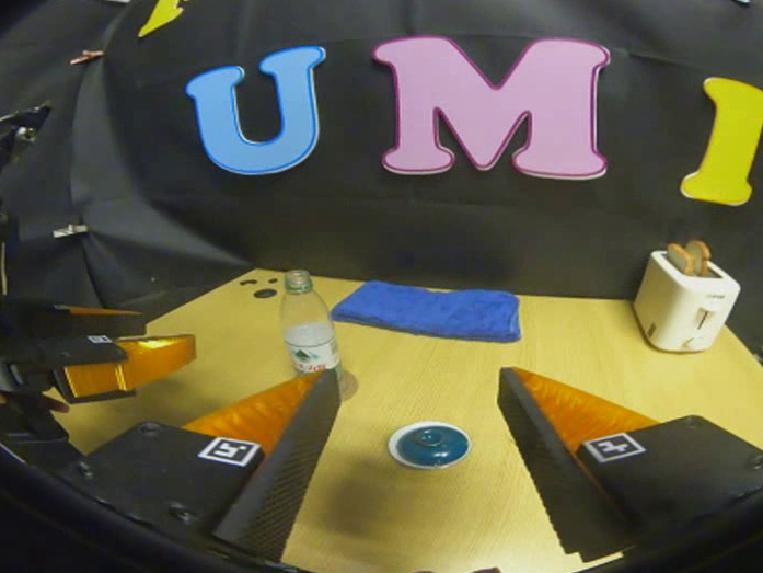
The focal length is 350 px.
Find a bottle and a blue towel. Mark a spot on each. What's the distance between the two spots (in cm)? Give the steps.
Bottle: pixel (309, 330), depth ≈ 37.1 cm
Blue towel: pixel (464, 313), depth ≈ 64.6 cm
Offset in the image plane ≈ 21.4 cm
Depth offset = 64.6 - 37.1 = 27.5 cm
Straight-line distance = √(offset in the image plane² + depth offset²) = √(21.4² + 27.5²) = 34.8 cm
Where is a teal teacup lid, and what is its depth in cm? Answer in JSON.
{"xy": [430, 445], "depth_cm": 33.6}
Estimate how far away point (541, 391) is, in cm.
12.0
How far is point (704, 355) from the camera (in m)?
0.443
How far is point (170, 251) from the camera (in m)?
0.782
